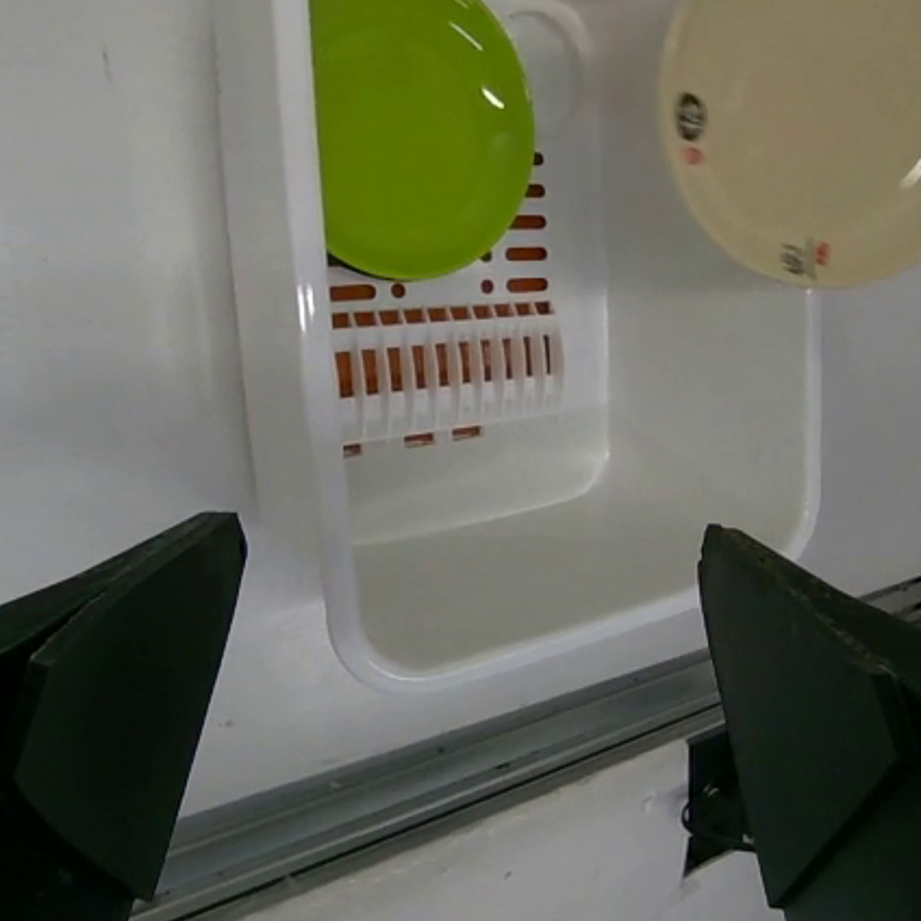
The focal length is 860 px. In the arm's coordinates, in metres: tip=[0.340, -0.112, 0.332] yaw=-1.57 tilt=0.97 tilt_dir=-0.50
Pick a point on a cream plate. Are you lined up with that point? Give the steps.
Cream plate: pixel (850, 53)
Going straight down, the gripper lands at: (115, 435)
Offset right in the picture ~ 0.231 m
Offset up in the picture ~ 0.157 m
Picture right, in the arm's axes = (cos(yaw), sin(yaw)) = (cos(-1.57), sin(-1.57)) = (0.001, -1.000)
Picture up, in the arm's axes = (-sin(yaw), cos(yaw)) = (1.000, 0.001)
Move = offset right * picture right + offset up * picture up = 0.231 * (0.001, -1.000) + 0.157 * (1.000, 0.001) = (0.157, -0.231) m
Target = tip + move = (0.340, -0.112) + (0.157, -0.231) = (0.497, -0.343) m
Distance to move = sqrt(0.157**2 + (-0.231)**2) = 0.279 m
Lined up (within 0.02 m)? 0.279 >= 0.02, so no
